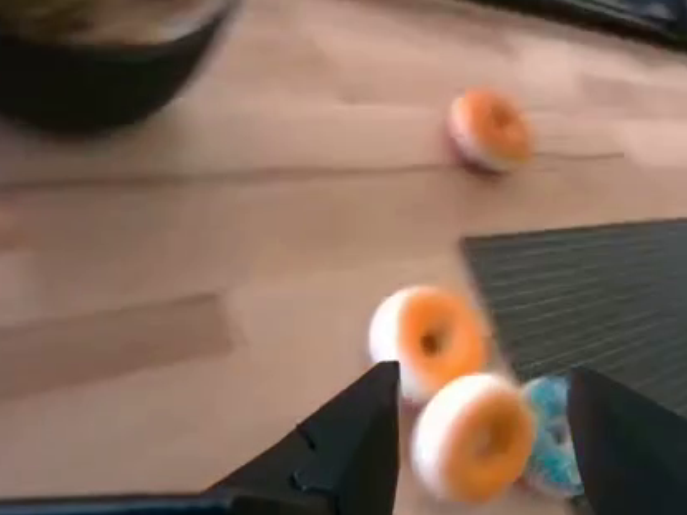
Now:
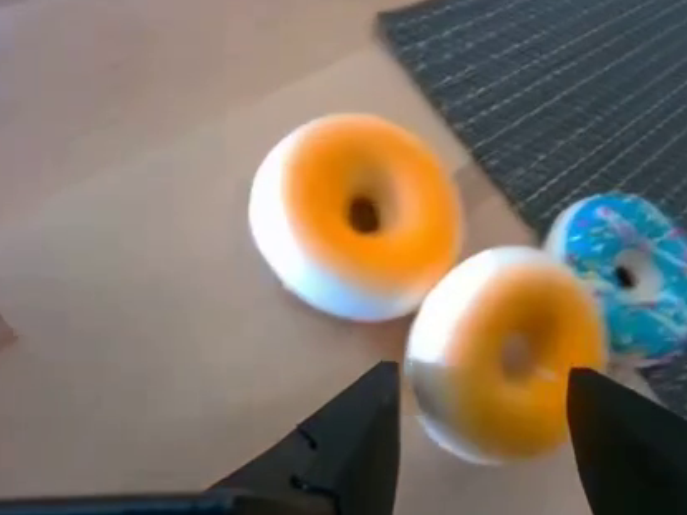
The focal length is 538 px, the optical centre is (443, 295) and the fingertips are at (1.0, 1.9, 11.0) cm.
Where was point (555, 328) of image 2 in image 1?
[509, 437]
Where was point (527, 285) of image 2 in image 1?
[501, 403]
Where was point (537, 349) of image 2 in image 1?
[496, 447]
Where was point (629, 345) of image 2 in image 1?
[553, 481]
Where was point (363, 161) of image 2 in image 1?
[438, 315]
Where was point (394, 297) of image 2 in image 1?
[427, 391]
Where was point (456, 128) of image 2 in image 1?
[493, 312]
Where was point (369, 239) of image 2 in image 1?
[429, 357]
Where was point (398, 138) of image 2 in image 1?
[461, 309]
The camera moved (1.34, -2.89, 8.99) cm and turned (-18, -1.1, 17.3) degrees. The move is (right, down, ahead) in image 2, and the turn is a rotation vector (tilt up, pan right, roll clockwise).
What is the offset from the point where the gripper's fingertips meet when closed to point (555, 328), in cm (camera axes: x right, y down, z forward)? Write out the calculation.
Same point in image 1: (509, 437)
Lens distortion: small
With the camera's turn undone = (509, 437) rotated by (18, 1.1, -17.3) degrees = (531, 241)
Shift in y = 241 - 328 = -87 px
Pixels from centre = 241 - 295 = -54 px
Depth = (focal length * move down - pixels from centre * move ahead) / shift = (538 * (-2.89) - (-54) * 8.99) / (-87) = (-1554.82 - (-485.46)) / (-87) = -1069.36 / (-87) = 12.3 cm
Right of the camera = (x - centre x) * depth / focal length = (555 - 443) * 12.3 / 538 = 2.6 cm
Down from the camera = (y - centre y) * depth / focal length = (328 - 295) * 12.3 / 538 = 0.8 cm
From the fingertips = (right, down, depth) - fingertips = (2.6, 0.8, 12.3) - (1.0, 1.9, 11.0) = (1.6, -1.1, 1.3) cm
Would the fingertips close on that exact spot? no
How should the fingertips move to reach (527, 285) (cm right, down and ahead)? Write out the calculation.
Same point in image 1: (501, 403)
Lens distortion: small
With the camera's turn undone = (501, 403) rotated by (18, 1.1, -17.3) degrees = (515, 211)
Shift in y = 211 - 285 = -74 px
Pixels from centre = 211 - 295 = -84 px
Depth = (focal length * move down - pixels from centre * move ahead) / shift = (538 * (-2.89) - (-84) * 8.99) / (-74) = (-1554.82 - (-755.16)) / (-74) = -799.66 / (-74) = 10.8 cm
Right of the camera = (x - centre x) * depth / focal length = (527 - 443) * 10.8 / 538 = 1.7 cm
Down from the camera = (y - centre y) * depth / focal length = (285 - 295) * 10.8 / 538 = -0.2 cm
From the fingertips = (right, down, depth) - fingertips = (1.7, -0.2, 10.8) - (1.0, 1.9, 11.0) = (0.7, -2.1, -0.2) cm
Would the fingertips close on that exact spot? no
